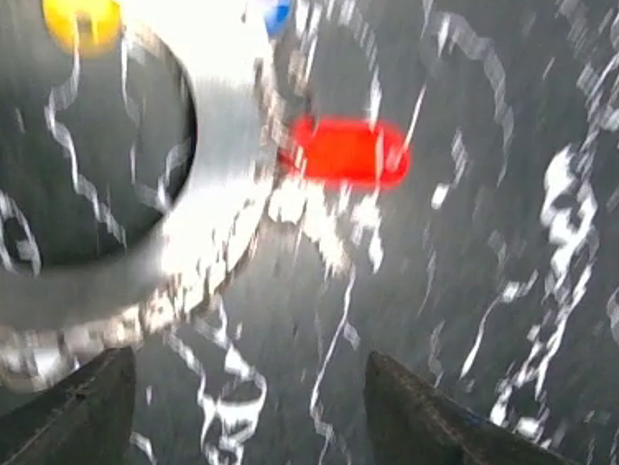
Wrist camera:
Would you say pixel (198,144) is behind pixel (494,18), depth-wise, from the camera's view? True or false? False.
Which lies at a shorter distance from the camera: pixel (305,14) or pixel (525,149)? pixel (305,14)
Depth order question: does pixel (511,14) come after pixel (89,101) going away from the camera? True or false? True.
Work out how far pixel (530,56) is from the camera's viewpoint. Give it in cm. 25.4
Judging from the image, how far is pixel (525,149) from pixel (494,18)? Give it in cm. 5.1
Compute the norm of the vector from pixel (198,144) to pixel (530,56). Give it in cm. 13.2
